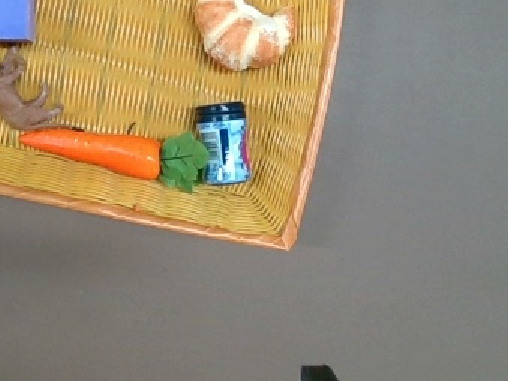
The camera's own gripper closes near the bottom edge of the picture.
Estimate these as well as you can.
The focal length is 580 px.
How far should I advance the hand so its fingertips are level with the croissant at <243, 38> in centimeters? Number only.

40.3

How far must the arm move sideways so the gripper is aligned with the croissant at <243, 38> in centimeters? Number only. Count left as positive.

-8.3

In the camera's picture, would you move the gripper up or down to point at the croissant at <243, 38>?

up

